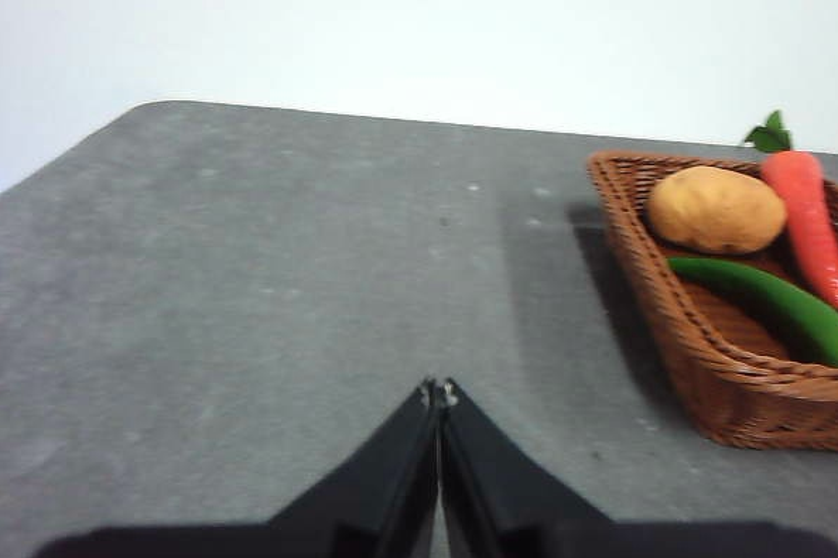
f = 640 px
Prompt: In a Cartesian frame with y pointing up over the image, would subtracting the y of the pepper located at (782, 304) from the y of the orange-yellow oval fruit located at (714, 208) give a negative or positive number?
Response: Positive

Prompt: For the pepper located at (782, 304) to come late in a sideways sweep across the picture, which side should the sweep start on, right or left?
Response: Left

Prompt: Scrolling through this picture from its upper end, which of the orange-yellow oval fruit located at (714, 208) or the pepper located at (782, 304) do you come across first?
Response: The orange-yellow oval fruit

